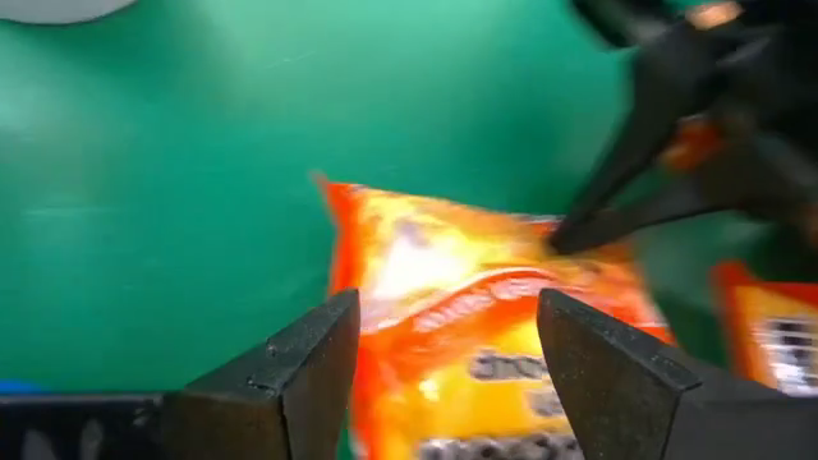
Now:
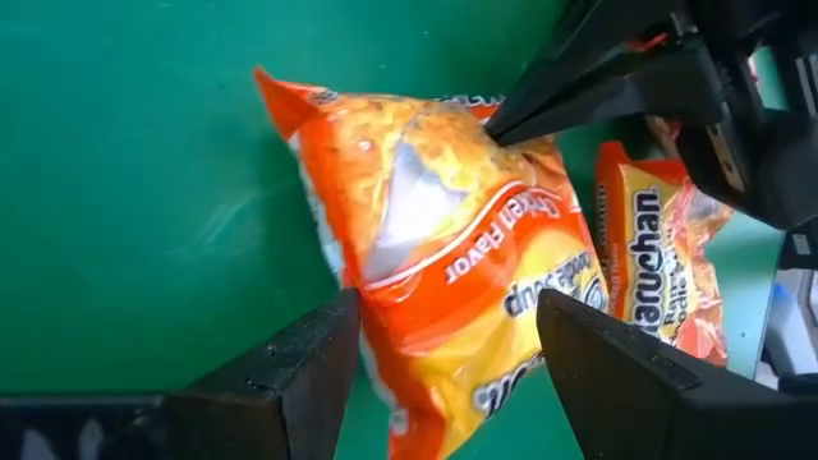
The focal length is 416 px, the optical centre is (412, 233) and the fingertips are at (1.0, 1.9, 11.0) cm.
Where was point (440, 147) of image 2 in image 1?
[446, 226]
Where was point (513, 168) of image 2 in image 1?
[549, 263]
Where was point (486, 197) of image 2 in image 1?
[481, 269]
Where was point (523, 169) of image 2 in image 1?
[571, 271]
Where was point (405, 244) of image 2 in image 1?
[389, 297]
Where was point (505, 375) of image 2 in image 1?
[456, 439]
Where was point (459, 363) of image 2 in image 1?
[413, 414]
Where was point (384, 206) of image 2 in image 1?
[382, 265]
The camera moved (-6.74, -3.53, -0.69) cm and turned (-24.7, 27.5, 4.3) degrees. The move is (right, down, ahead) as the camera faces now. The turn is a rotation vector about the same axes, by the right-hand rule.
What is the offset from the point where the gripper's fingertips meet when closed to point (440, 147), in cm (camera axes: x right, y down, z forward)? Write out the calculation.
In image 1: (446, 226)
Lens distortion: small
With the camera's turn undone = (446, 226) rotated by (24.7, -27.5, -4.3) degrees = (216, 25)
Disparity in x = 216 - 440 = -224 px
Pixels from centre = 216 - 412 = -196 px
Depth = (focal length * move right - pixels from centre * move ahead) / disparity = (416 * (-6.74) - (-196) * (-0.69)) / (-224) = (-2803.84 - 135.24) / (-224) = -2939.08 / (-224) = 13.1 cm
Right of the camera = (x - centre x) * depth / focal length = (440 - 412) * 13.1 / 416 = 0.9 cm
Down from the camera = (y - centre y) * depth / focal length = (147 - 233) * 13.1 / 416 = -2.7 cm
From the fingertips = (right, down, depth) - fingertips = (0.9, -2.7, 13.1) - (1.0, 1.9, 11.0) = (-0.1, -4.6, 2.1) cm
If I closed now, would that point be between the fingertips? no
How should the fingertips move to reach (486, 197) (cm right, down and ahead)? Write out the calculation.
In image 1: (481, 269)
Lens distortion: small
With the camera's turn undone = (481, 269) rotated by (24.7, -27.5, -4.3) degrees = (266, 80)
Disparity in x = 266 - 486 = -220 px
Pixels from centre = 266 - 412 = -146 px
Depth = (focal length * move right - pixels from centre * move ahead) / disparity = (416 * (-6.74) - (-146) * (-0.69)) / (-220) = (-2803.84 - 100.74) / (-220) = -2904.58 / (-220) = 13.2 cm
Right of the camera = (x - centre x) * depth / focal length = (486 - 412) * 13.2 / 416 = 2.3 cm
Down from the camera = (y - centre y) * depth / focal length = (197 - 233) * 13.2 / 416 = -1.1 cm
From the fingertips = (right, down, depth) - fingertips = (2.3, -1.1, 13.2) - (1.0, 1.9, 11.0) = (1.3, -3.0, 2.2) cm
If I closed now, would that point be between the fingertips? no
